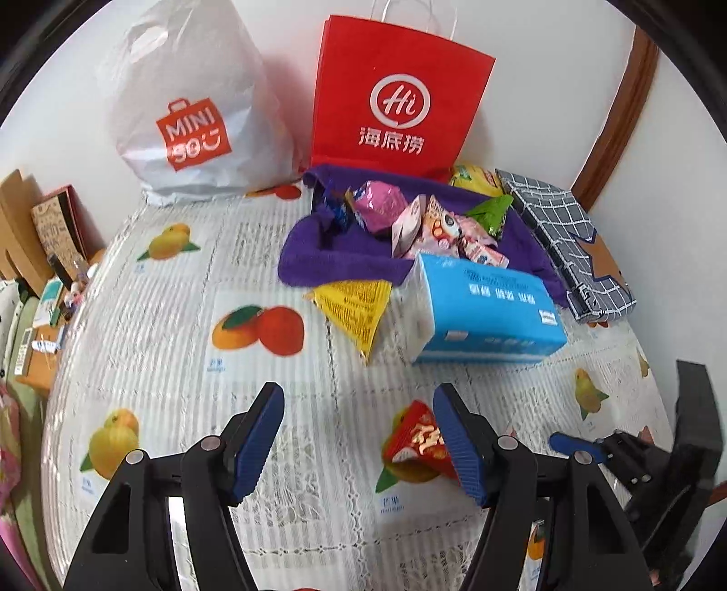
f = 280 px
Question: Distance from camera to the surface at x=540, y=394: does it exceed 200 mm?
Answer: Yes.

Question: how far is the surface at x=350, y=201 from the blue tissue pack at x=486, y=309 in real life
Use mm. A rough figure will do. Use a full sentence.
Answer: The straight-line distance between the blue tissue pack at x=486, y=309 and the surface at x=350, y=201 is 205 mm.

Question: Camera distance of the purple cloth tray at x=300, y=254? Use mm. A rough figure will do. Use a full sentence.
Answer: The purple cloth tray at x=300, y=254 has a depth from the camera of 253 mm.

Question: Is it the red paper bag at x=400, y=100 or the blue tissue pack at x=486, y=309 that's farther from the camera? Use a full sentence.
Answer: Of the red paper bag at x=400, y=100 and the blue tissue pack at x=486, y=309, the camera is farther from the red paper bag.

